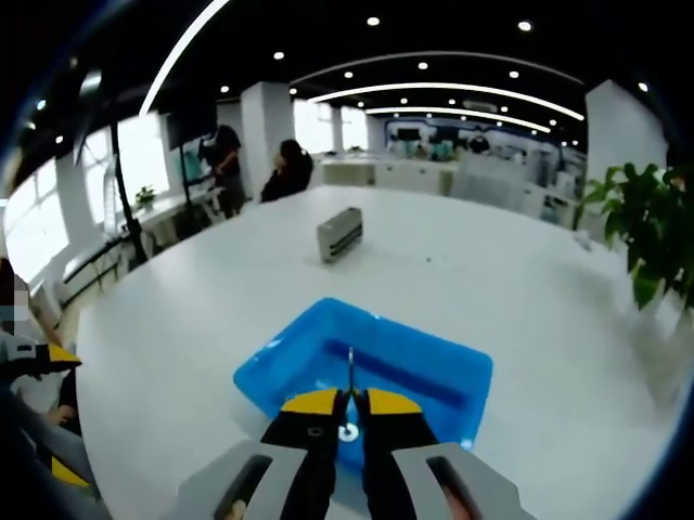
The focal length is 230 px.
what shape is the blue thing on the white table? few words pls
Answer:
Roughly rectangular, shallow with raised sides
I'd like the distance from the camera to the spot at (x=447, y=262).
Answer:
Close to 38.5 cm.
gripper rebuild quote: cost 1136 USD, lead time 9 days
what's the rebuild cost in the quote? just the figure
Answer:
1136 USD
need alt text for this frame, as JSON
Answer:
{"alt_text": "Wide-angle view of a gripper with yellow-tipped jaws over a blue tray on a white table, in an office with people in the background"}
For this image, determine the depth of the blue container seen at (x=284, y=352).
Answer:
I'd estimate 19.1 cm.
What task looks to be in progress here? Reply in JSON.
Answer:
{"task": "using a gripper to hold a small thin item over a blue tray", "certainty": "moderate"}
